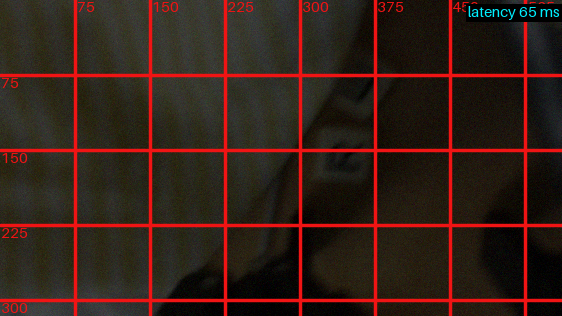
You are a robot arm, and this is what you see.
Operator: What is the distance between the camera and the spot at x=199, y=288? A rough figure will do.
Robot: About 11 cm.
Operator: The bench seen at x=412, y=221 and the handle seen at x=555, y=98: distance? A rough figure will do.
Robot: About 6 cm.
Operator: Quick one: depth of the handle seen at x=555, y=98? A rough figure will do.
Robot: About 13 cm.
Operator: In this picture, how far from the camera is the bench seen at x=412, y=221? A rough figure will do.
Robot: About 17 cm.
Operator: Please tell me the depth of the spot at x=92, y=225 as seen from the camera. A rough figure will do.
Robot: About 15 cm.
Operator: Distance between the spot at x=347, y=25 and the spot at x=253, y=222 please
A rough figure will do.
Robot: About 8 cm.
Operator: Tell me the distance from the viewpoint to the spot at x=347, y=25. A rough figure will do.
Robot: About 12 cm.
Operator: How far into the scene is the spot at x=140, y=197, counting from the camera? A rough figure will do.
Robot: About 15 cm.
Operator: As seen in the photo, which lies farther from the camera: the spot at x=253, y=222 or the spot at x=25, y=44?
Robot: The spot at x=253, y=222.
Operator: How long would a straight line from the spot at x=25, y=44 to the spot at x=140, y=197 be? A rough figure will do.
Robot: About 5 cm.
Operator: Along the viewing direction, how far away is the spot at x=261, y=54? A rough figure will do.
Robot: About 12 cm.
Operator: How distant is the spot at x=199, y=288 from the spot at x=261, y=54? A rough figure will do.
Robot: About 6 cm.
